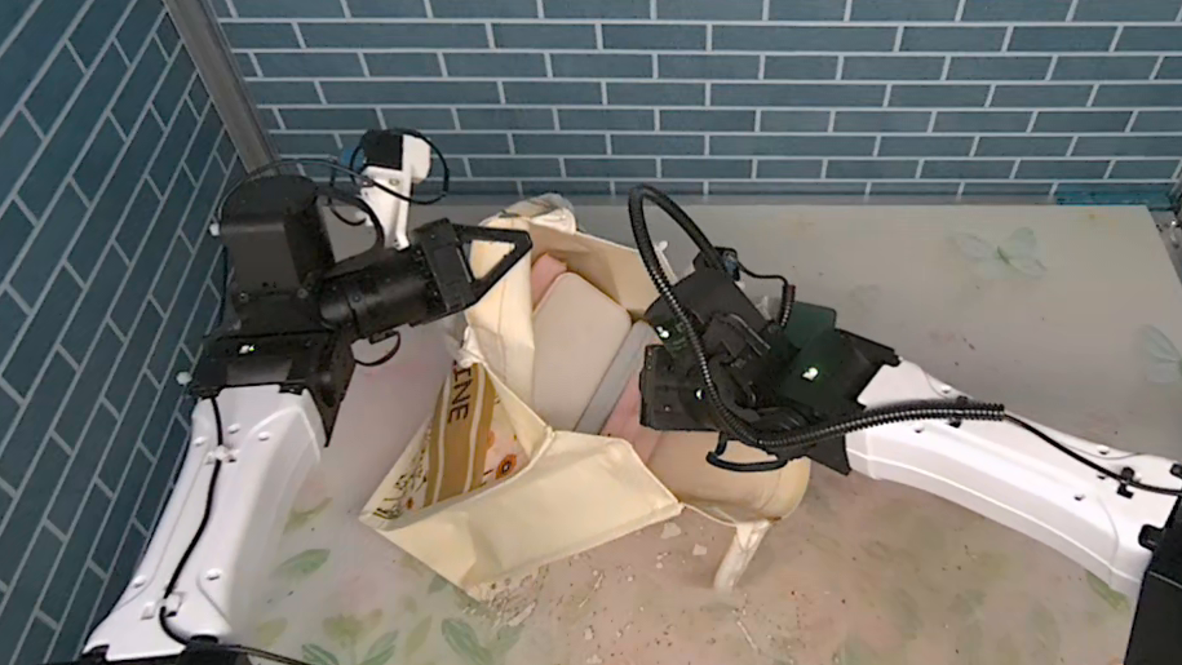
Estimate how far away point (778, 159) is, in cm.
122.7
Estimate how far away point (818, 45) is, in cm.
108.8
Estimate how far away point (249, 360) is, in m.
0.58
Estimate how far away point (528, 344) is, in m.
0.77
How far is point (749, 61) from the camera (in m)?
1.11
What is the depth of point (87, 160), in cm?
87.5
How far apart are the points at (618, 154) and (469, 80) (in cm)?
20.6
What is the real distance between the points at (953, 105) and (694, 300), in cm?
66.1
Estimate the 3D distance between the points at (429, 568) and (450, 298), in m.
0.34
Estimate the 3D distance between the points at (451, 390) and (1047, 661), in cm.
59.4
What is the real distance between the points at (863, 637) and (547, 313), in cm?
42.5
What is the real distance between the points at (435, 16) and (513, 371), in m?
0.50
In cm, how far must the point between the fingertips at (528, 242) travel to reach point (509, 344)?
8.3
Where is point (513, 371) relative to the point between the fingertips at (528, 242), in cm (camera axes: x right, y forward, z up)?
-0.9, -1.8, -10.2
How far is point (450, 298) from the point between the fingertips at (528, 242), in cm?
10.7
